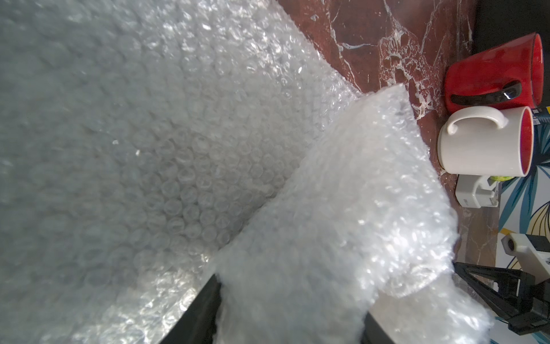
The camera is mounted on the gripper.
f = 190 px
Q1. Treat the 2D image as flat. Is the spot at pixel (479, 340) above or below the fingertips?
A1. below

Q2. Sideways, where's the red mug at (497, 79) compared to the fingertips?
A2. right 28.8 cm

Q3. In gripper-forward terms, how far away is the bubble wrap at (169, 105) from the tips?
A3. 4.4 cm

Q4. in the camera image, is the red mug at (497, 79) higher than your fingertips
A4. yes

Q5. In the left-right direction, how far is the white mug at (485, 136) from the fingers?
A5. right 27.7 cm

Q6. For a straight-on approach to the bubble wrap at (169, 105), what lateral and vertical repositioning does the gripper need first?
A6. left 5.6 cm and up 7.1 cm

